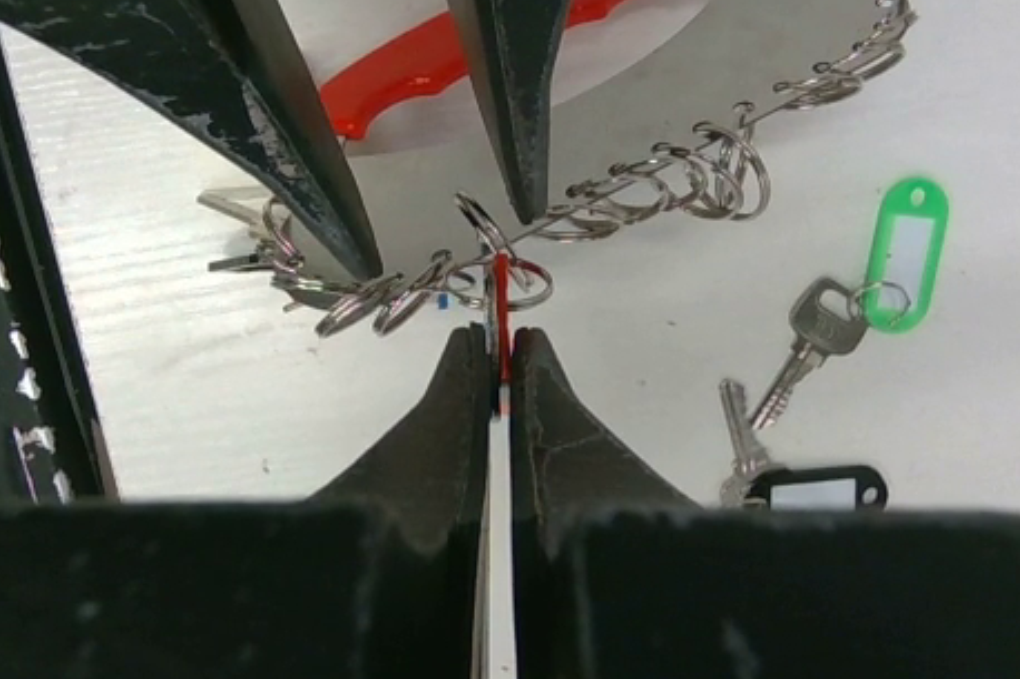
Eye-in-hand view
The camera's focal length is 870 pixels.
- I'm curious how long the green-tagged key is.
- 4.8 cm
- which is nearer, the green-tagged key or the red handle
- the red handle
